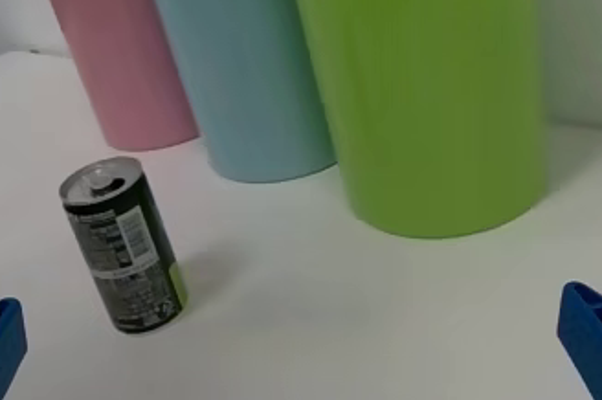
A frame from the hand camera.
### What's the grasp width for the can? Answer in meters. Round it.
about 0.05 m

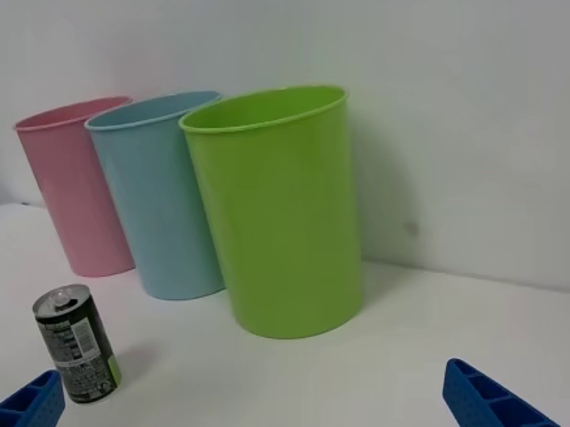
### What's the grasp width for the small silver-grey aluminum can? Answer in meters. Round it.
about 0.05 m

